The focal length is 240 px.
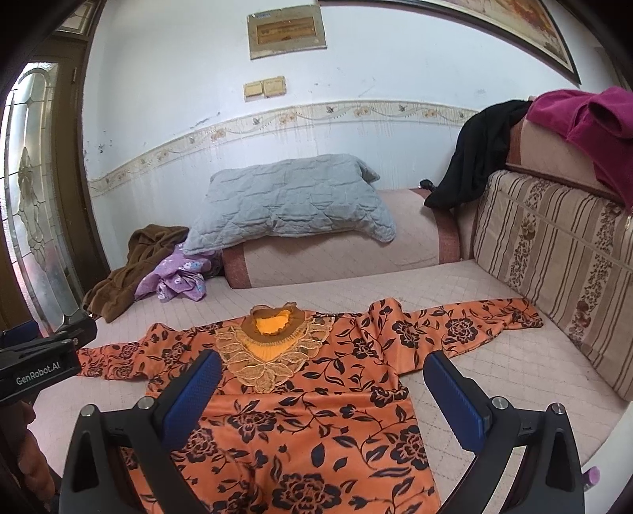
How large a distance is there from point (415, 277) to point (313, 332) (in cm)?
37.6

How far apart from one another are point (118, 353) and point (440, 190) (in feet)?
3.542

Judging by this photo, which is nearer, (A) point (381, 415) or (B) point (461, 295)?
(A) point (381, 415)

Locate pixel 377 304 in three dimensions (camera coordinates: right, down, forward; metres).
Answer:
(0.119, 0.056, 0.500)

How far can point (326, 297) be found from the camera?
0.648 meters

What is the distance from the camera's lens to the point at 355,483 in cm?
21.5

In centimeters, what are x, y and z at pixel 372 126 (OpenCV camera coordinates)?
(21.5, -62.4, 84.7)

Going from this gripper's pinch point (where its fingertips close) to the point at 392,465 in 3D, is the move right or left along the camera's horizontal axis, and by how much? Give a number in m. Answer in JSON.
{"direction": "right", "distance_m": 0.087}

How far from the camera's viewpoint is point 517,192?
1.602ft

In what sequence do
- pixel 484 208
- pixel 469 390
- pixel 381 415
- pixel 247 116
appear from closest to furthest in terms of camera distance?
pixel 469 390 < pixel 381 415 < pixel 484 208 < pixel 247 116

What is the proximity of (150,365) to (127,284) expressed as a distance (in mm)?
480

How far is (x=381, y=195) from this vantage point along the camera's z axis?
2.733 ft

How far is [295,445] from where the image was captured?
27.2 cm

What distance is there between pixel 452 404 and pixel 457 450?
10.63 inches

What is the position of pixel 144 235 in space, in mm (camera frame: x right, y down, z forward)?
(-847, -207, 934)

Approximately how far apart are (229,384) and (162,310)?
1.405 ft

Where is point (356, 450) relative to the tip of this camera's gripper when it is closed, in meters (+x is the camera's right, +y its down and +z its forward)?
(0.045, 0.184, 0.124)

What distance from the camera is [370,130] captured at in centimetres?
85.4

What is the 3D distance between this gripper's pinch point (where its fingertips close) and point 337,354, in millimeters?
336

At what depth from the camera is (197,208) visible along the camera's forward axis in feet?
3.215

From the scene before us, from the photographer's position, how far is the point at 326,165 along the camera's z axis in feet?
2.543

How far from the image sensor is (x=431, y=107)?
0.794 metres

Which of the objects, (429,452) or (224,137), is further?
(224,137)

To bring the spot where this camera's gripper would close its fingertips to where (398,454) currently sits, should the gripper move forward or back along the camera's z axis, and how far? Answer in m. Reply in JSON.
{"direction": "forward", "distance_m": 0.104}

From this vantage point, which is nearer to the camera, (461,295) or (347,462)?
(347,462)

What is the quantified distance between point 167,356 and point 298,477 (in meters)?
0.389

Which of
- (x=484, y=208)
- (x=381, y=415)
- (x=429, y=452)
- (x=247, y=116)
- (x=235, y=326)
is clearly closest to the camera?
(x=429, y=452)
